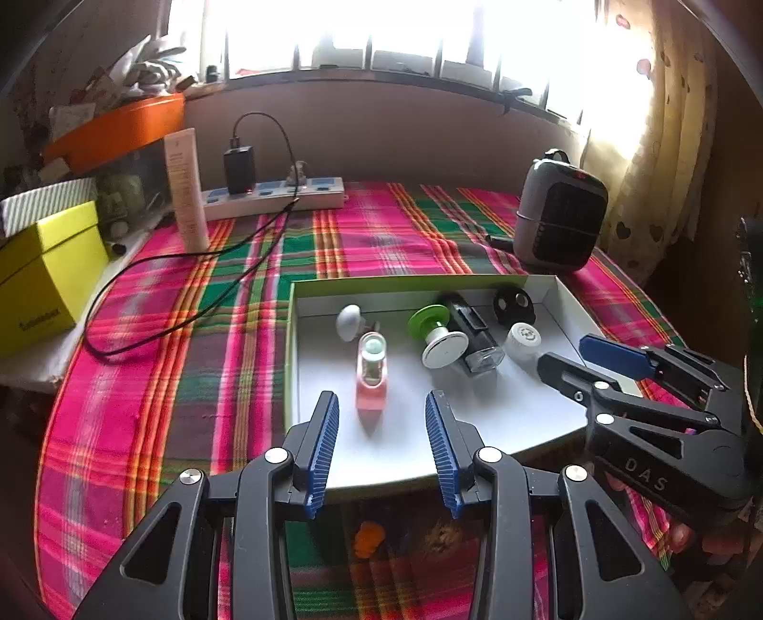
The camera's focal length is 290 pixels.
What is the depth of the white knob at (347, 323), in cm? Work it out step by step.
Real size ≈ 2.0 cm
Opposite edges: (336, 329), (362, 316)
Size in pixels = √((362 - 336)² + (329 - 316)²) = 29 px
Distance = focal length · real size / size in pixels = 290 · 2.0 / 29 = 20.0 cm
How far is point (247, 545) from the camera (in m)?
0.044
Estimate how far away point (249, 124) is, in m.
0.421
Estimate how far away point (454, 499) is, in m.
0.068
